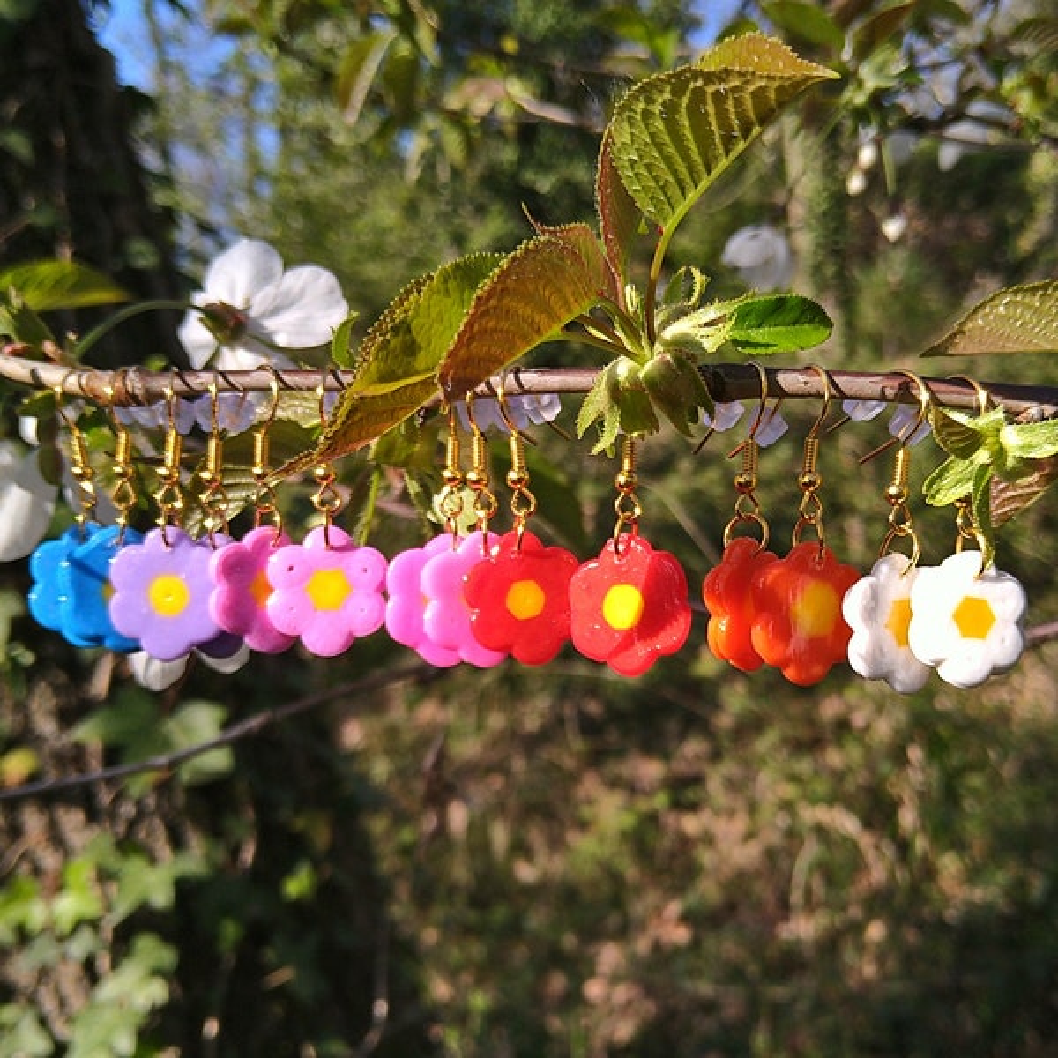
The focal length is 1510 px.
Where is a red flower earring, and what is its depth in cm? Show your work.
Location: (630, 591)
Edge pixels: (626, 436), (630, 674)
Span in the image = √((630 - 626)² + (674 - 436)²) = 238 px
True span ≈ 3.2 cm
Distance = focal length · true span / span in the image = 1510 · 3.2 / 238 = 20.3 cm
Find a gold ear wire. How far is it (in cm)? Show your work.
Location: (812, 471)
Edge pixels: (796, 545), (822, 369)
Span in the image = √((822 - 796)² + (545 - 369)²) = 178 px
True span ≈ 2.4 cm
Distance = focal length · true span / span in the image = 1510 · 2.4 / 178 = 20.4 cm
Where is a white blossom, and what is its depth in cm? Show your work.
Location: (260, 309)
Edge pixels: (178, 330), (341, 290)
Span in the image = √((341 - 178)² + (330 - 290)²) = 168 px
True span ≈ 2.9 cm
Distance = focal length · true span / span in the image = 1510 · 2.9 / 168 = 26.1 cm
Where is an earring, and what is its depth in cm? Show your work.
Location: (891, 581)
Edge pixels: (880, 676), (908, 372)
Span in the image = √((908 - 880)² + (676 - 372)²) = 305 px
True span ≈ 4.0 cm
Distance = focal length · true span / span in the image = 1510 · 4.0 / 305 = 19.8 cm
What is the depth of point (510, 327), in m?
0.166
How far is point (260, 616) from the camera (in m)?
0.219
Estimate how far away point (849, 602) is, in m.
0.197
